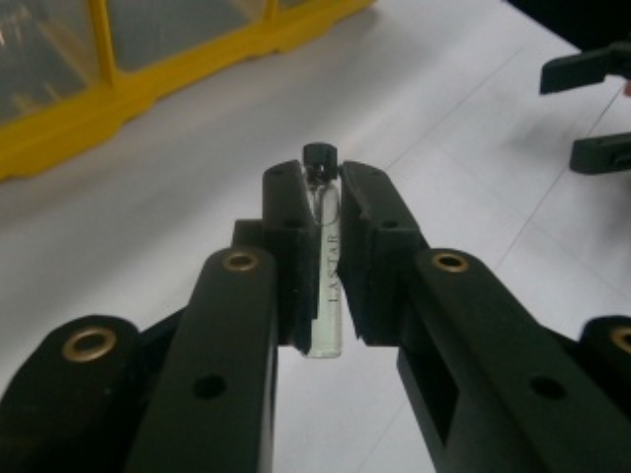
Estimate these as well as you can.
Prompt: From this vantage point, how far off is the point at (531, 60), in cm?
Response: Looks like 41.4 cm.

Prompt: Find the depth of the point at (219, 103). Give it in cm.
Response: It's roughly 27.3 cm from the lens.

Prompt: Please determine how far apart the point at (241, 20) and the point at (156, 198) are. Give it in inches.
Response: That's roughly 5.4 in.

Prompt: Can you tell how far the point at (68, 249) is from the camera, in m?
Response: I'd estimate 0.200 m.

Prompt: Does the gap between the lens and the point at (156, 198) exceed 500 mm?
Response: No.

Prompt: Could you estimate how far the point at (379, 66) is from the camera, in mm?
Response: The depth is 341 mm.

